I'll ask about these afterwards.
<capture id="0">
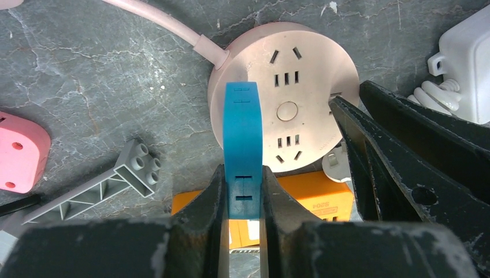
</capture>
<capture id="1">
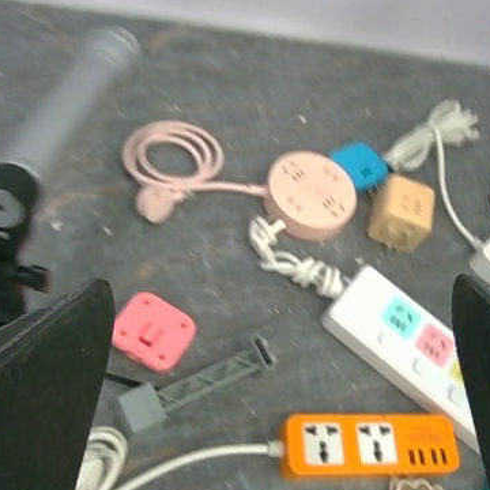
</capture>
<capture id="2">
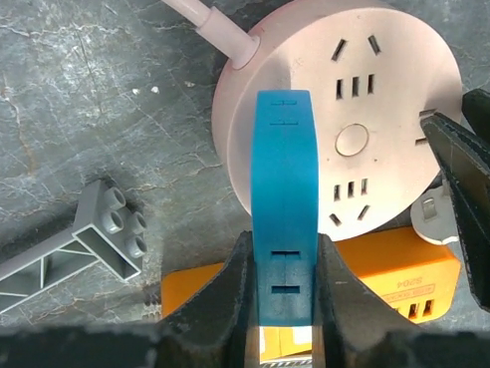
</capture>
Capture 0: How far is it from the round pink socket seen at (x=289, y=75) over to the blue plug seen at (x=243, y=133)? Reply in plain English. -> Straight-line distance, the round pink socket seen at (x=289, y=75) to the blue plug seen at (x=243, y=133): 6.6 cm.
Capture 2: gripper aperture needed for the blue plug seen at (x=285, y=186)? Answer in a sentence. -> Measured across, the blue plug seen at (x=285, y=186) comes to 1.6 cm.
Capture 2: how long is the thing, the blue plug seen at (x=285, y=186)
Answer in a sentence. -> The true length of the blue plug seen at (x=285, y=186), not its pixel size, is 6.8 cm.
